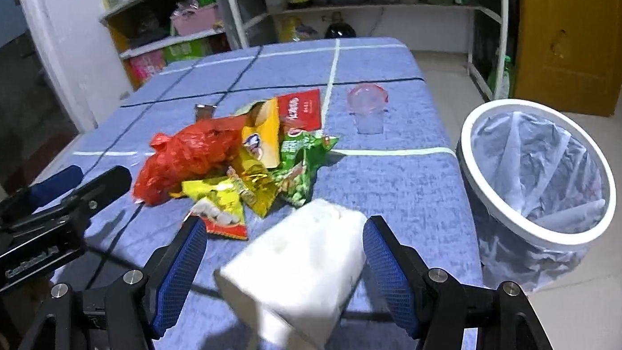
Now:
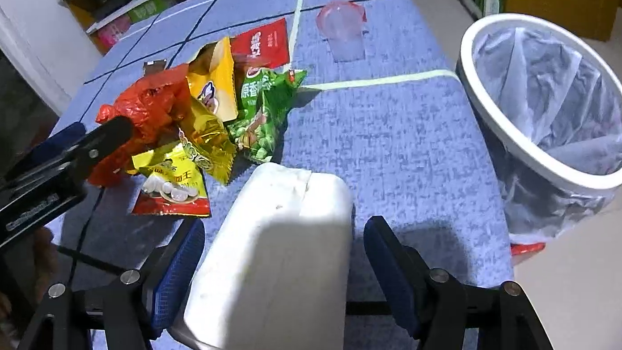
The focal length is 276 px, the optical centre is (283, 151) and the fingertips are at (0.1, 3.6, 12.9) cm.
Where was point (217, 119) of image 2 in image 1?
[261, 164]
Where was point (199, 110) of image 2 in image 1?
[245, 155]
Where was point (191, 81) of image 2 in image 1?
[242, 130]
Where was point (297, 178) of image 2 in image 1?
[333, 208]
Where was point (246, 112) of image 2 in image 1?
[284, 163]
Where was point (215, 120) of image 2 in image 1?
[260, 165]
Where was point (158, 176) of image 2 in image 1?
[209, 201]
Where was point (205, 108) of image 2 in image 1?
[249, 154]
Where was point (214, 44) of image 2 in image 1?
[262, 103]
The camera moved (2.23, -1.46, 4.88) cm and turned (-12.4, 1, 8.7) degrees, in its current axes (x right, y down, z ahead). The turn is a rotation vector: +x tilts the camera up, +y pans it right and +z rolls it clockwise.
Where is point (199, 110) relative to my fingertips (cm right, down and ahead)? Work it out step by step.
Same point in image 1: (245, 155)
Lens distortion: too large to triangulate
Depth ≈ 19.7 cm
Right of the camera ≈ -6.2 cm
Down from the camera ≈ -3.1 cm
From the fingertips = (right, down, depth) − fingertips = (-6.2, -3.1, 19.7) − (0.1, 3.6, 12.9) = (-6.3, -6.7, 6.8) cm
If I closed now, would that point be between the fingertips? no
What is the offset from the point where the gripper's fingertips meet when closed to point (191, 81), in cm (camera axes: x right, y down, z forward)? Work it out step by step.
Same point in image 1: (242, 130)
Lens distortion: too large to triangulate
Depth ≈ 23.5 cm
Right of the camera ≈ -8.4 cm
Down from the camera ≈ -6.3 cm
From the fingertips = (right, down, depth) − fingertips = (-8.4, -6.3, 23.5) − (0.1, 3.6, 12.9) = (-8.5, -9.9, 10.6) cm
If I closed now, would that point be between the fingertips? no
